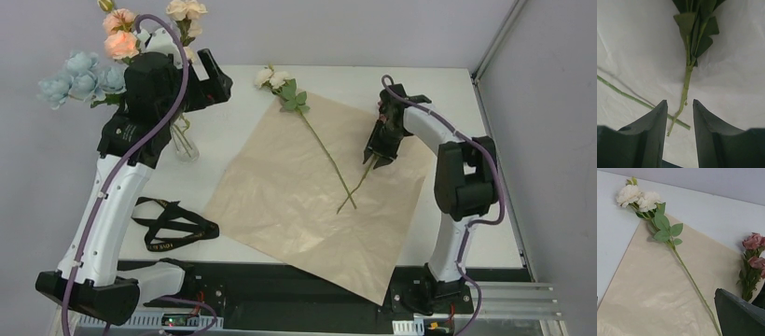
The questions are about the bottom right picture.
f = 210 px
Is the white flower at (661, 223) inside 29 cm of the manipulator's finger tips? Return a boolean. False
